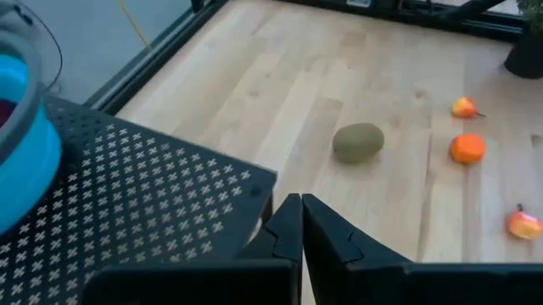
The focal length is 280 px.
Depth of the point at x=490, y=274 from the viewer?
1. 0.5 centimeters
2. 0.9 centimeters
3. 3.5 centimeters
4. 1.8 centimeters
3
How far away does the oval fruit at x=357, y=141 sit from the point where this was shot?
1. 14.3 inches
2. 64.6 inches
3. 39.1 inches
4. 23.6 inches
1
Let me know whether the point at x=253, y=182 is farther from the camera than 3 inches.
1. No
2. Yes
2
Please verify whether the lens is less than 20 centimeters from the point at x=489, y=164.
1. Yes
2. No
2
